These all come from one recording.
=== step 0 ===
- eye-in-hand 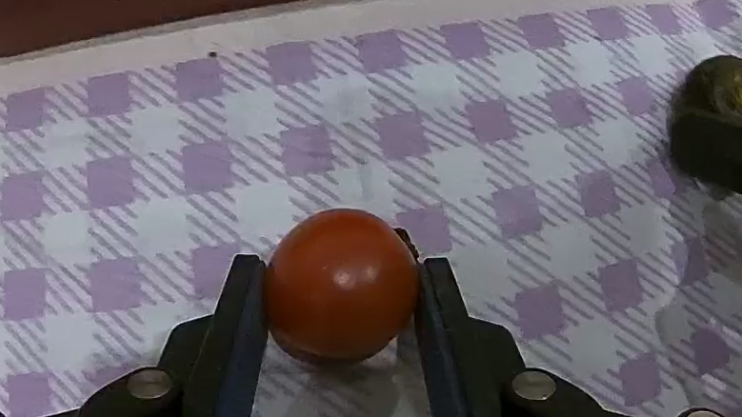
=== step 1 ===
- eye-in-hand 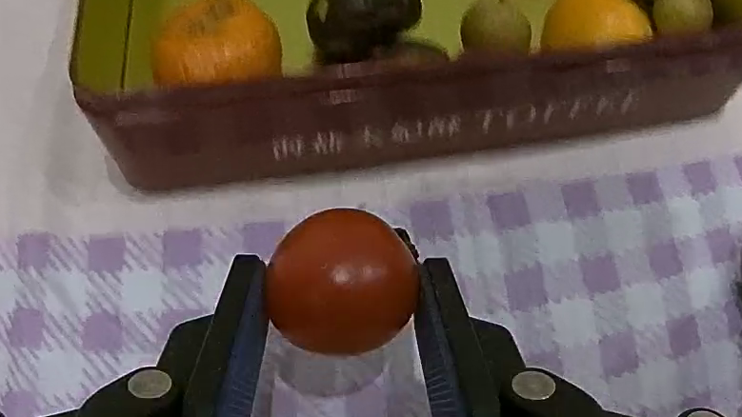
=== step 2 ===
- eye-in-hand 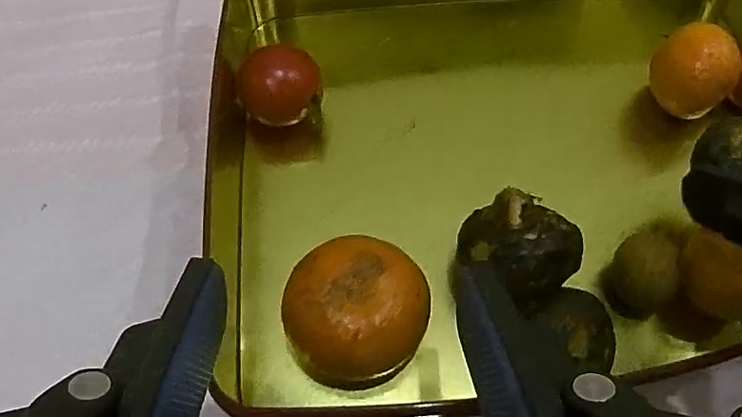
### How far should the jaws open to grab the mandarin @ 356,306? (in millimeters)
41

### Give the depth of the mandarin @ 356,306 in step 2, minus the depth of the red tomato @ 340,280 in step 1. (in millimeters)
42

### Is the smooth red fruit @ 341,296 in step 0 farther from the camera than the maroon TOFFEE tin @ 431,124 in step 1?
Nope.

